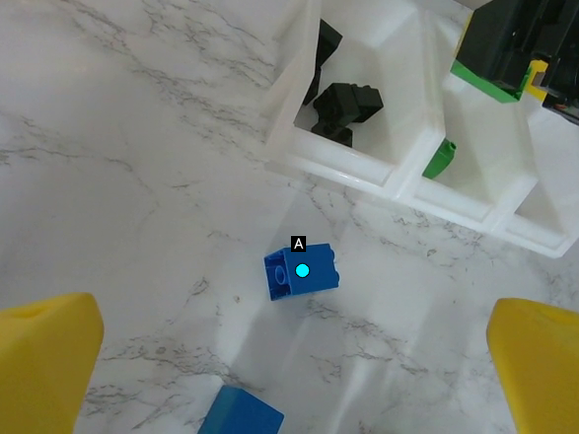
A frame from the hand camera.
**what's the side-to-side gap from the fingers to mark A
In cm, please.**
right: 0.4

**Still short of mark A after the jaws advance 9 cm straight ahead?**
yep

